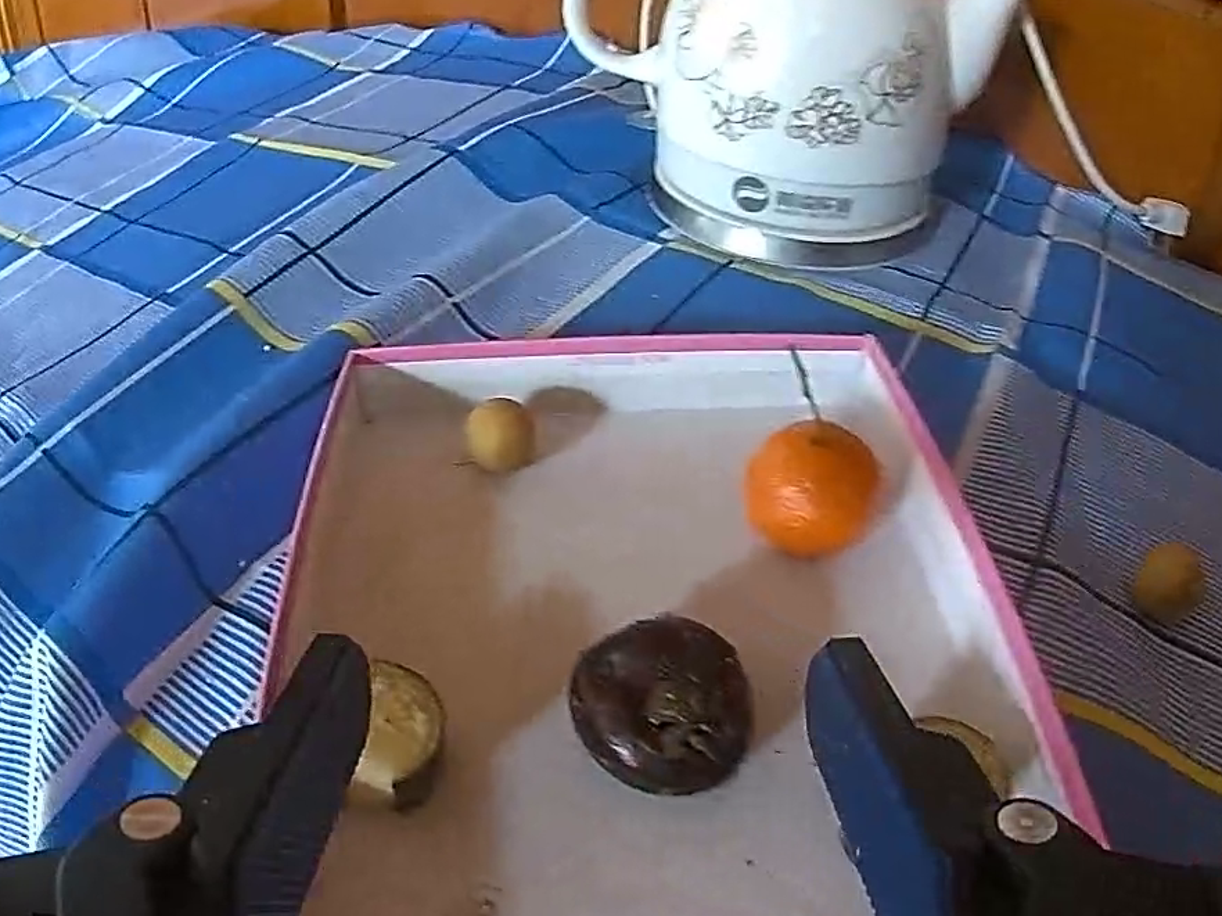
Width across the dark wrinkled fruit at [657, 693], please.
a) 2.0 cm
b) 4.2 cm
b) 4.2 cm
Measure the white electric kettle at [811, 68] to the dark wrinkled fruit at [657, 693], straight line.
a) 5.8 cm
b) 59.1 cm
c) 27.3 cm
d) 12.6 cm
c) 27.3 cm
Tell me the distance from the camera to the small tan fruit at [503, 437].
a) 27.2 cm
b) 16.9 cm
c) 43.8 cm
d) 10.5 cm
a) 27.2 cm
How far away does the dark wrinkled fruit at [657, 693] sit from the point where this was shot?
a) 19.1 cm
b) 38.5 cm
a) 19.1 cm
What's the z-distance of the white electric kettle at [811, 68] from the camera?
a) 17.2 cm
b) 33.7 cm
b) 33.7 cm
